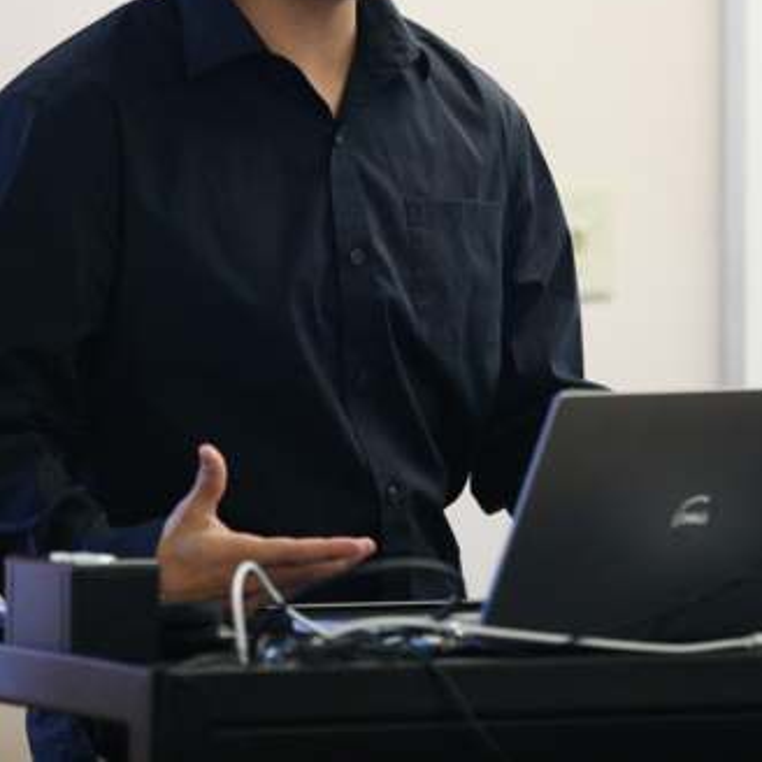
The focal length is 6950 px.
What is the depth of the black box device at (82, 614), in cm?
527.0
